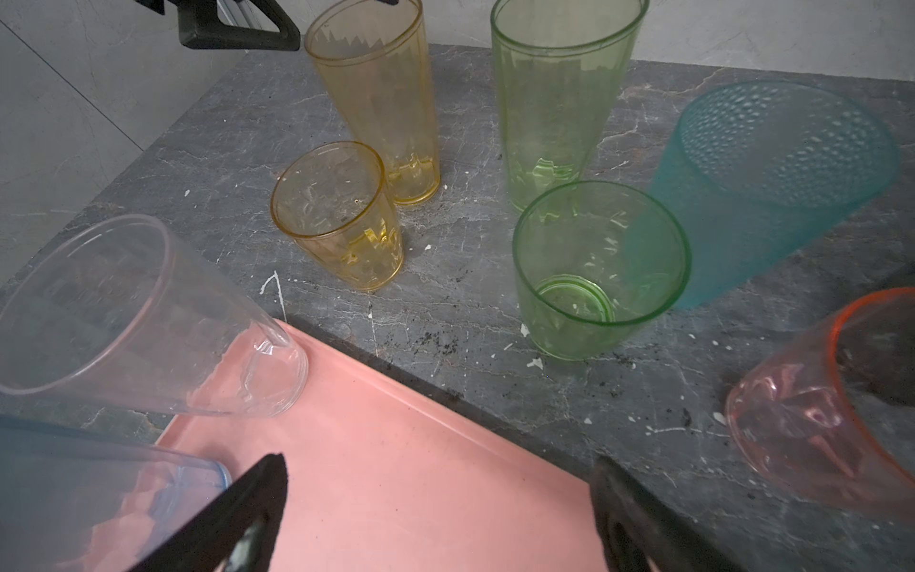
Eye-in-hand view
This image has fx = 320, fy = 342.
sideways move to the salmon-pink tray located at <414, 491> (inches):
0.5 left
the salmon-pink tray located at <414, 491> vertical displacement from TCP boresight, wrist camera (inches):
4.6 down
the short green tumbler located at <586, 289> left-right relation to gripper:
right
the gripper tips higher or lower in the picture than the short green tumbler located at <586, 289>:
lower
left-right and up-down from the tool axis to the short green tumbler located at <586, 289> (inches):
4.6 right, 1.0 down
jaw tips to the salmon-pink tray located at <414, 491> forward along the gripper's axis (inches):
2.7
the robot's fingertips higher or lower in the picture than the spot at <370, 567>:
higher
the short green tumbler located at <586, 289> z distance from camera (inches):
9.7
